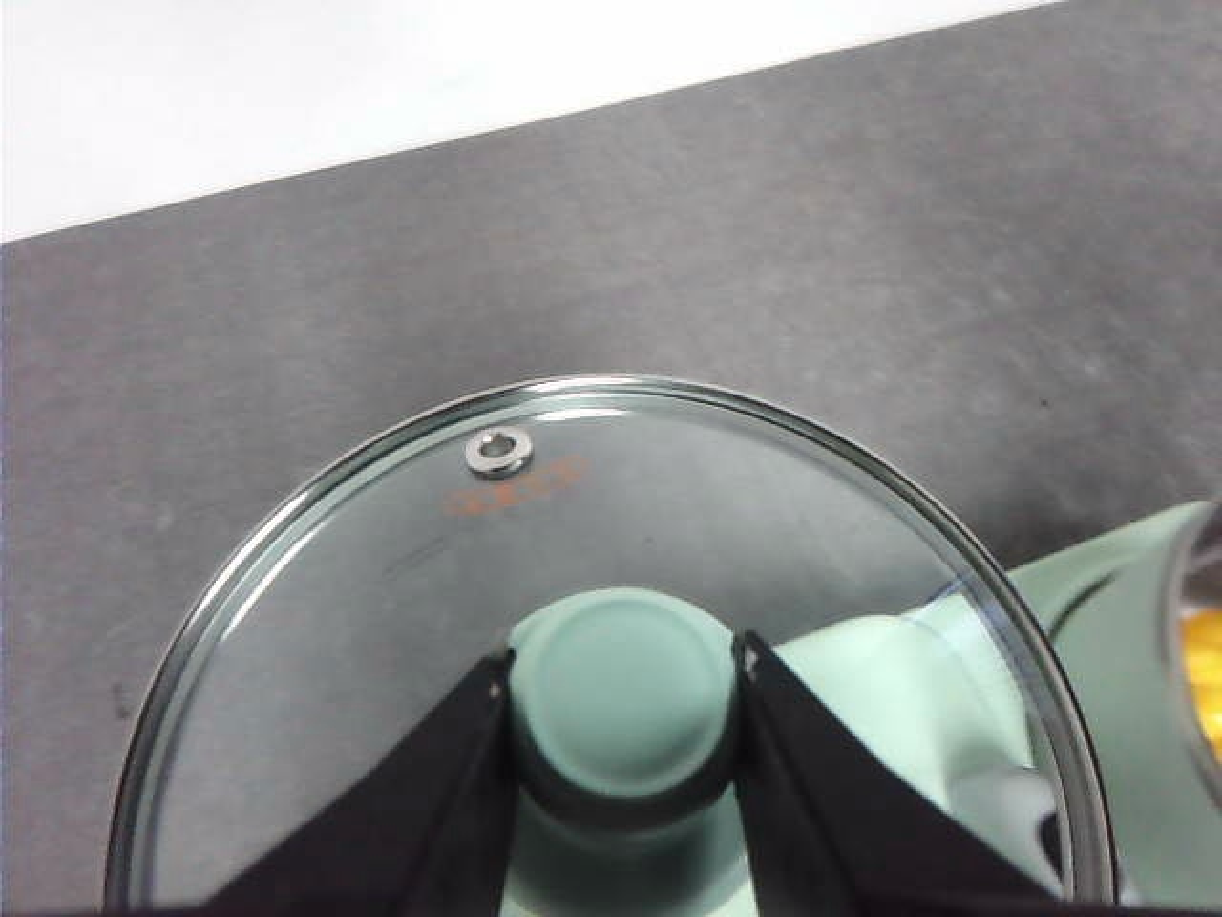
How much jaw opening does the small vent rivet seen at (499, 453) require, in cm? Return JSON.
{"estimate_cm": 1.3}

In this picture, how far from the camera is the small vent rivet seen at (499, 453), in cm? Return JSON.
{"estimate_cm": 16.5}

